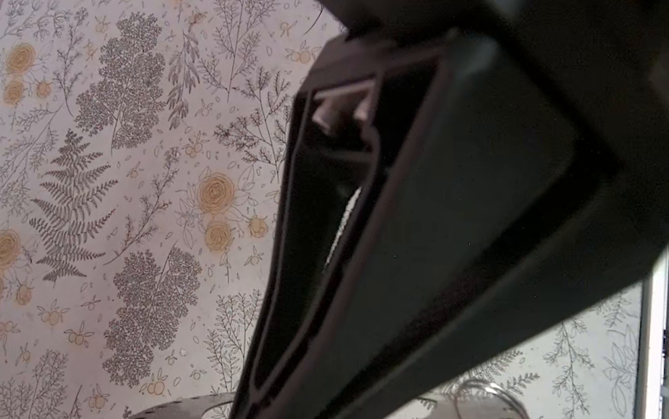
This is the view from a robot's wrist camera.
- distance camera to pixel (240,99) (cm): 47.0
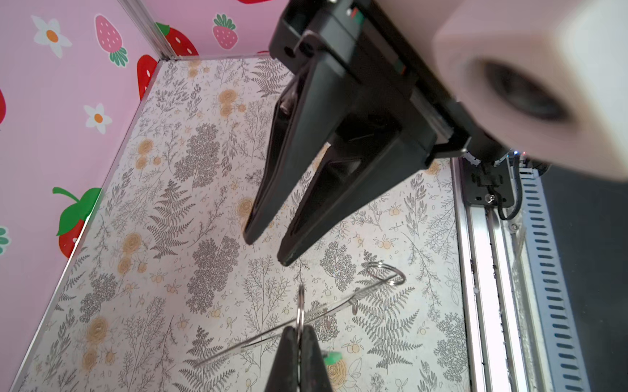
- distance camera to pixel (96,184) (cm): 52.7
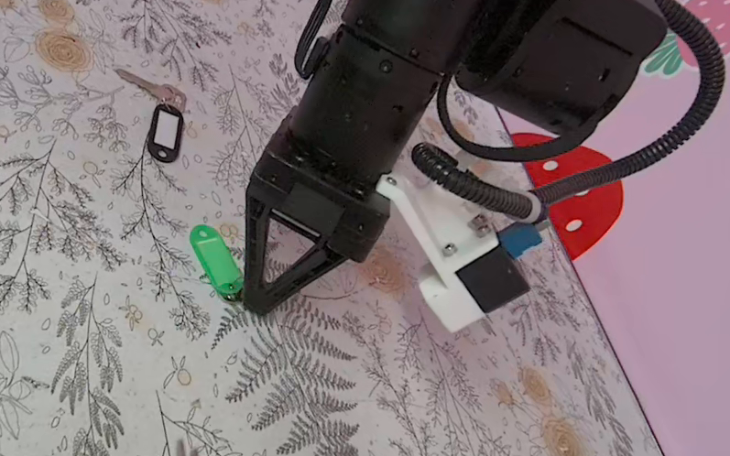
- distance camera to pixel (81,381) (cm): 27.6
